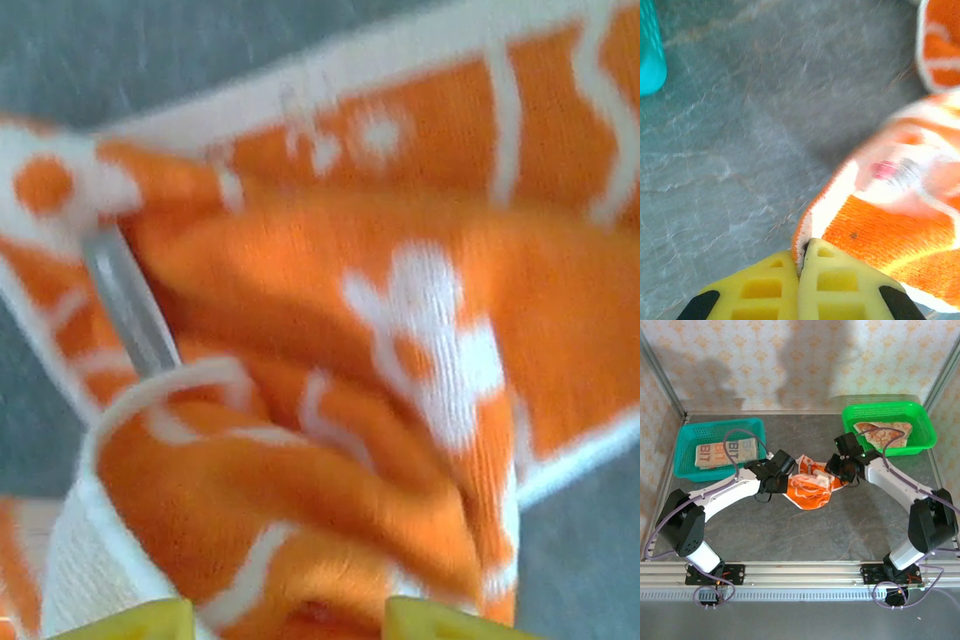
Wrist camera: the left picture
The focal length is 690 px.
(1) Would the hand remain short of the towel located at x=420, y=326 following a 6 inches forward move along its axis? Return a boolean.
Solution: false
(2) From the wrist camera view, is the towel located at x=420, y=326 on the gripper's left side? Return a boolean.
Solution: false
